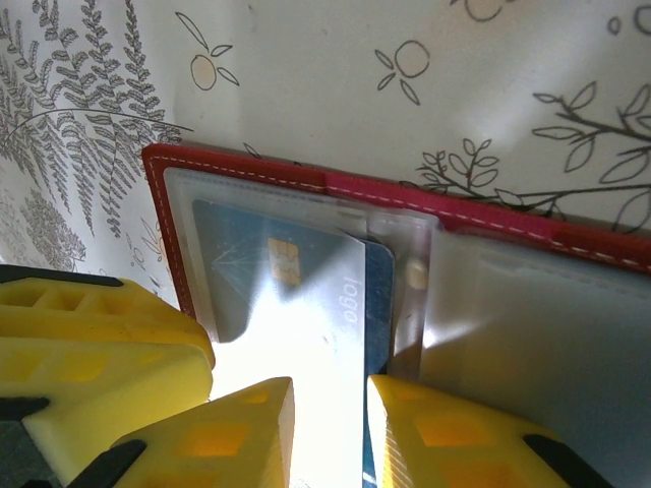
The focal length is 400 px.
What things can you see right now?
I can see an open red card holder with cards in a clear sleeve, a surface printed with leaves and fruit, and yellow gripper fingers.
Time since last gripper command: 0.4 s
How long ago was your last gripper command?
My last gripper command was 0.4 s ago.
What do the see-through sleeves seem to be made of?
Clear, flexible plastic
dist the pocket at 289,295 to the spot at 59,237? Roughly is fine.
approx. 16 cm
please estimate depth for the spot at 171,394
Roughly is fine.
approx. 10 cm
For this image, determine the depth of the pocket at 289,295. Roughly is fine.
approx. 10 cm
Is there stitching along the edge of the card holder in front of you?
Yes, a line of light stitching runs along its edge.
